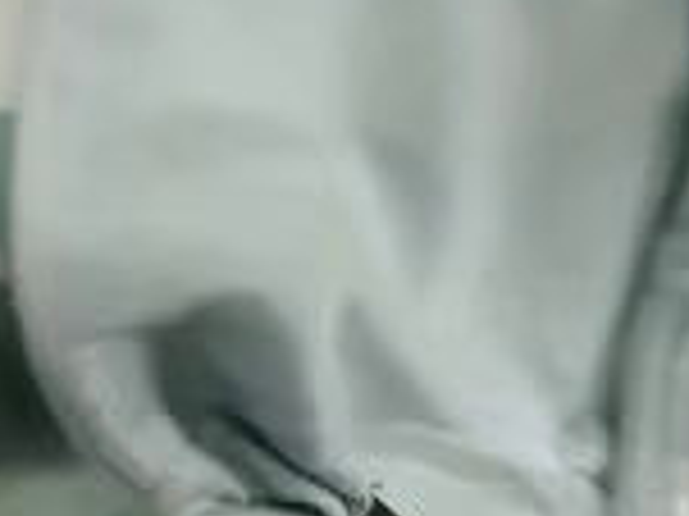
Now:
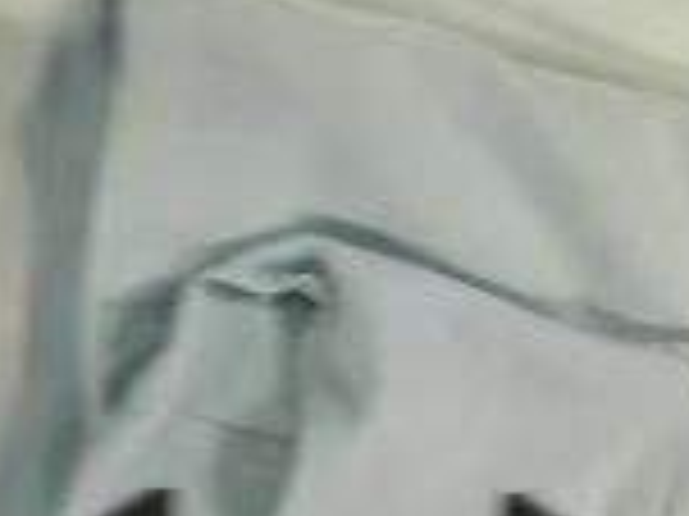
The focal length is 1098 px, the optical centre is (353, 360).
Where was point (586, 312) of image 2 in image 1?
out of view
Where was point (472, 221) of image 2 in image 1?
out of view
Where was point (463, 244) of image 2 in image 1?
out of view
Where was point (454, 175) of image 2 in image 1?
out of view
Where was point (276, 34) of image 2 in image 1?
out of view
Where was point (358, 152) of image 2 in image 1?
out of view
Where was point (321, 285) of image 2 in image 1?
out of view
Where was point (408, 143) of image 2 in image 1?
out of view
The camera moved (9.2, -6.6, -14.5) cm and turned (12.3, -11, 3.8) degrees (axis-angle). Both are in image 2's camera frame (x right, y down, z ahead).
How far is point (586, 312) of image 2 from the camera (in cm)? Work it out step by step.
Same point in image 1: out of view, so can't triangulate
Estimated depth: about 33.5 cm
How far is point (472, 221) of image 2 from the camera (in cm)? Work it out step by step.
Same point in image 1: out of view, so can't triangulate
Estimated depth: about 29.8 cm
